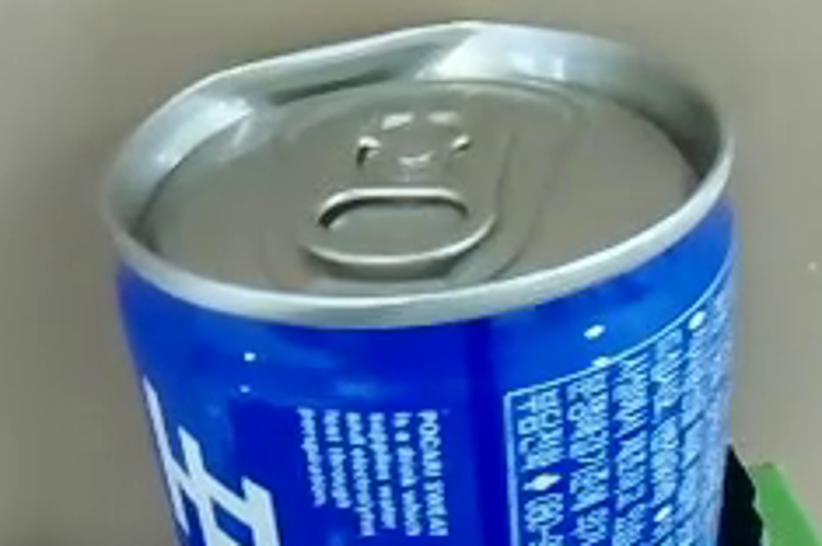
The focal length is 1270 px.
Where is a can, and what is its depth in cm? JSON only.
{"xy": [442, 491], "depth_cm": 8.9}
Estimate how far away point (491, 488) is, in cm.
8.9
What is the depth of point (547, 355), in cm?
8.6
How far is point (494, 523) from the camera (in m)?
0.090
